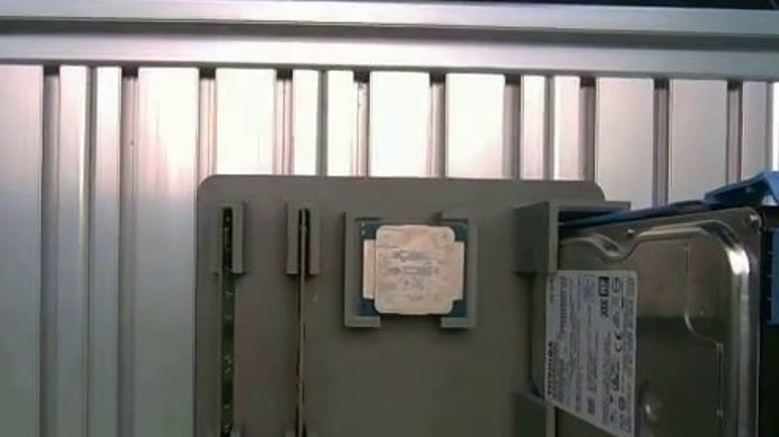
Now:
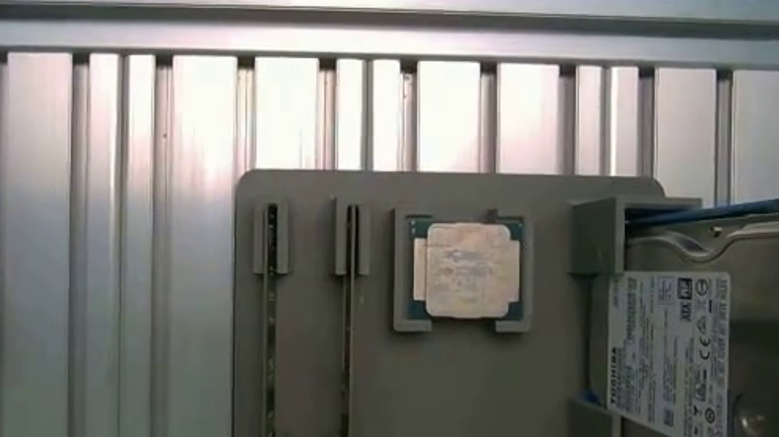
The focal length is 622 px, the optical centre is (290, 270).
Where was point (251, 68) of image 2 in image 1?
[212, 78]
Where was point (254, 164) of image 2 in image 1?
[215, 169]
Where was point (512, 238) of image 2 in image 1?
[456, 239]
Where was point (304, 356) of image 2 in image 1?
[262, 350]
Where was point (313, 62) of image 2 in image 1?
[271, 72]
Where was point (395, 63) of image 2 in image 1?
[349, 73]
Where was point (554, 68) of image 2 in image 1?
[500, 78]
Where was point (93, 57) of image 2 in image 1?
[63, 69]
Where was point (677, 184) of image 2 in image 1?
[616, 187]
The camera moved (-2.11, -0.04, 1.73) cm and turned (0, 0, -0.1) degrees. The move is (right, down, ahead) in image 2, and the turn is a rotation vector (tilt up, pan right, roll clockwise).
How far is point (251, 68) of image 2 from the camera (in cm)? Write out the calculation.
Same point in image 1: (212, 78)
Lens distortion: small
Corrected for the turn = (212, 78) rotated by (0, 0, 0.1) degrees = (212, 78)
Disparity in x = 212 − 251 = -39 px
Pixels from centre = 212 − 290 = -78 px
Depth = (focal length × move right − pixels from centre × move ahead) / disparity = (622 × (-2.11) − (-78) × 1.73) / (-39) = (-1312.42 − (-134.94)) / (-39) = -1177.48 / (-39) = 30.2 cm
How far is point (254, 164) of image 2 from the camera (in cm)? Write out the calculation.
Same point in image 1: (215, 169)
Lens distortion: small
Corrected for the turn = (215, 169) rotated by (0, 0, 0.1) degrees = (215, 169)
Disparity in x = 215 − 254 = -39 px
Pixels from centre = 215 − 290 = -75 px
Depth = (focal length × move right − pixels from centre × move ahead) / disparity = (622 × (-2.11) − (-75) × 1.73) / (-39) = (-1312.42 − (-129.75)) / (-39) = -1182.67 / (-39) = 30.3 cm
